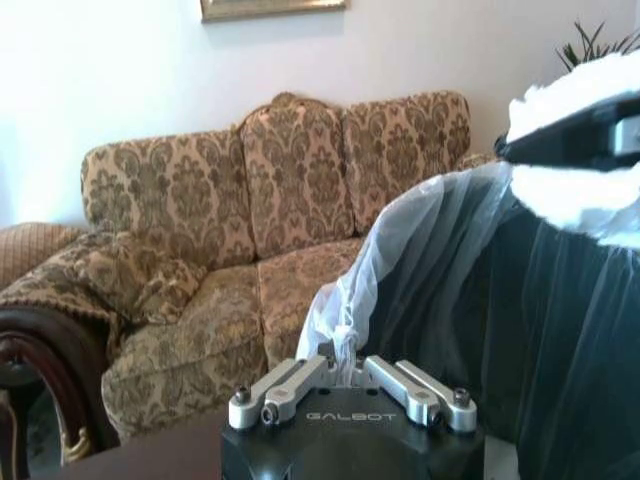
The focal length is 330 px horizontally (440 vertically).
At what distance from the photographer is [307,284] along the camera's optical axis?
4.324ft

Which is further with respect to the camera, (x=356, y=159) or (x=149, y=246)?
(x=356, y=159)

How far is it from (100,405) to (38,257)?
0.657 meters

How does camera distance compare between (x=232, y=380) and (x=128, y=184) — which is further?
(x=128, y=184)

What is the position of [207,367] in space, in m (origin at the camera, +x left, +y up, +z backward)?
(0.388, -0.314, -1.082)

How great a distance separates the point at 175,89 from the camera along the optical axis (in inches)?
69.54

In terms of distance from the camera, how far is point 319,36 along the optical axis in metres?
1.887

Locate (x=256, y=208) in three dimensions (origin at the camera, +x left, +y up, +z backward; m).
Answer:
(0.343, 0.129, -1.659)

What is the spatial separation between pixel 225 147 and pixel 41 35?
3.212 feet

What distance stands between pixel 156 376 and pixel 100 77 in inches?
51.34

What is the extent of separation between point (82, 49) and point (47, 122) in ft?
1.102

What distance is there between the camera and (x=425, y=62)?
6.743 ft

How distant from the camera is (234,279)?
148.3 centimetres

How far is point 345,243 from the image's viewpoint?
1.675m

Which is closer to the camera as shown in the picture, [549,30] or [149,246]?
[149,246]

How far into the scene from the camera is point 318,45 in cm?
189.4

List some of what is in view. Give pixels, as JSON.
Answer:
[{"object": "bag", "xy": [440, 271]}]

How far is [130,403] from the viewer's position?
1050 mm
